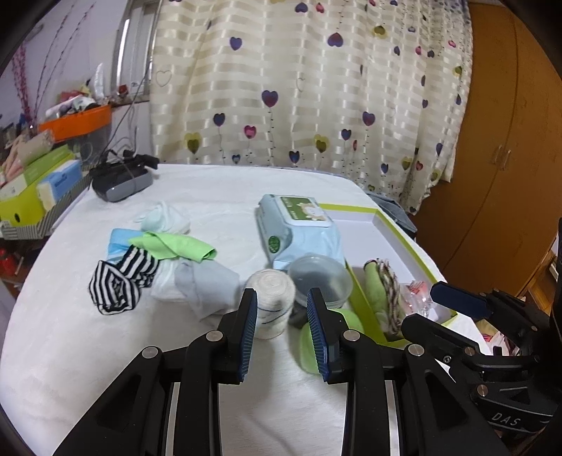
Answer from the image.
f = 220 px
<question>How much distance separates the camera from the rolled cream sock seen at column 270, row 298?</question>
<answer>0.169 m.</answer>
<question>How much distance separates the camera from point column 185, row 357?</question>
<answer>0.063 m.</answer>
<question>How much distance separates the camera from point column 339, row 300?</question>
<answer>0.196 m.</answer>
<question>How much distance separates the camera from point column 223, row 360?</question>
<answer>0.069 m.</answer>
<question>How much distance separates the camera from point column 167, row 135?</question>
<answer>0.532 m.</answer>
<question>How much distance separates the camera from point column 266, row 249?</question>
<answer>0.323 m.</answer>
